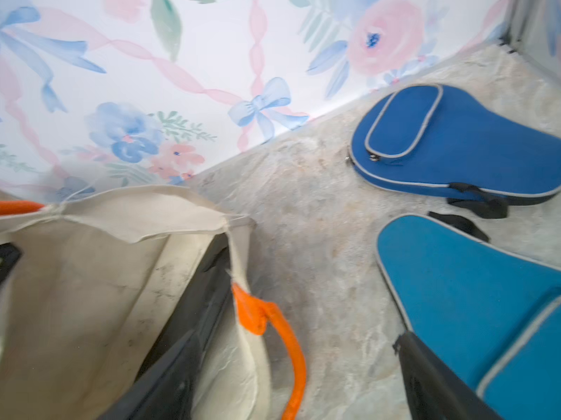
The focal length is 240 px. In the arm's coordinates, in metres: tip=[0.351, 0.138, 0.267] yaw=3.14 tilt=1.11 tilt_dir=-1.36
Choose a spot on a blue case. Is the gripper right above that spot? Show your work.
Blue case: at (544, 340)
Where the gripper would land: (386, 371)
Gap right in the image ≈ 0.167 m
Gap up in the image ≈ 0.026 m
Image right, in the arm's axes = (cos(yaw), sin(yaw)) = (cos(3.14), sin(3.14)) = (-1.000, 0.002)
Image up, in the arm's axes = (-sin(yaw), cos(yaw)) = (-0.002, -1.000)
Move = gap right · image right + gap up · image up = 0.167 · (-1.000, 0.002) + 0.026 · (-0.002, -1.000) = (-0.167, -0.026) m
New position = tip + move = (0.351, 0.138) + (-0.167, -0.026) = (0.184, 0.112) m
Length of the move = √((-0.167)² + (-0.026)²) = 0.169 m
Lined up (within 0.02 m)? 0.169 ≥ 0.02, so no
